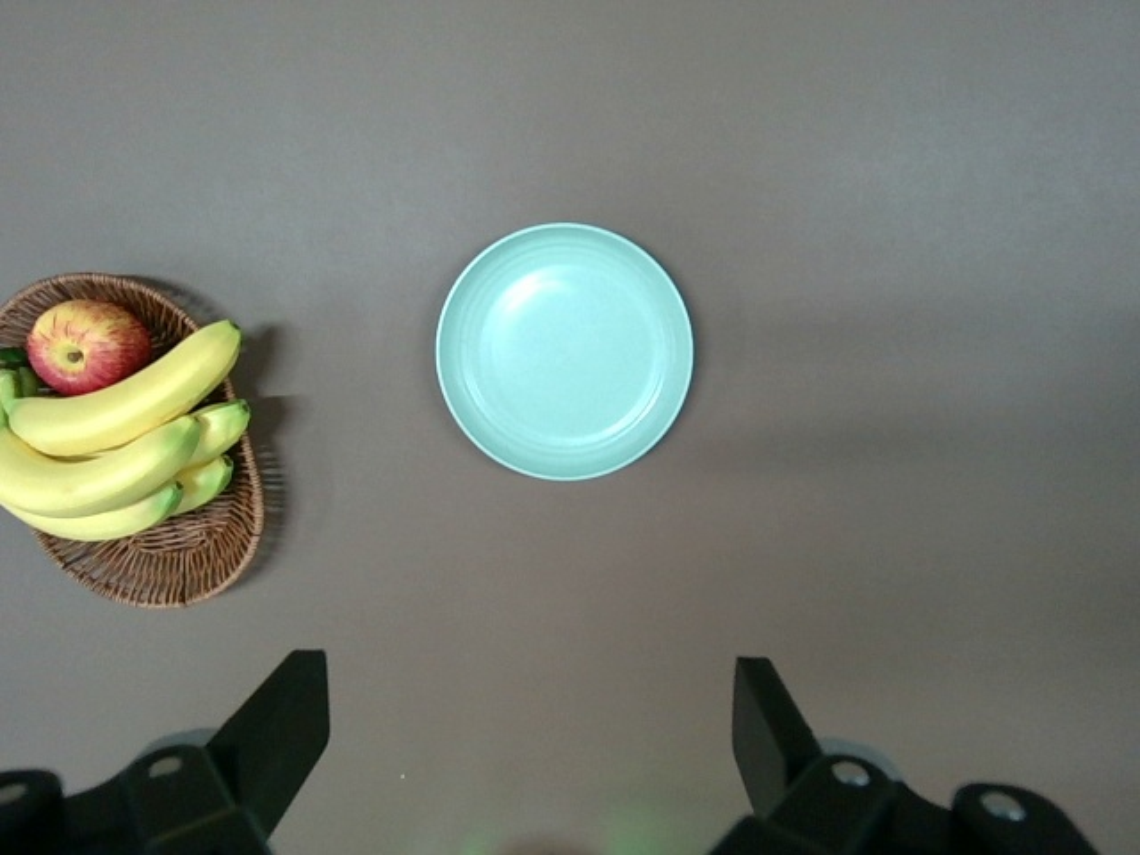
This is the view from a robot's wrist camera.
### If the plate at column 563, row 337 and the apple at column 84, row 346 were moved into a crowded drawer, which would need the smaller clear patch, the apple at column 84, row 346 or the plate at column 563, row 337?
the apple

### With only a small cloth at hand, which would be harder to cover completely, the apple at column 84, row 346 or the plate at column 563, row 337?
the plate

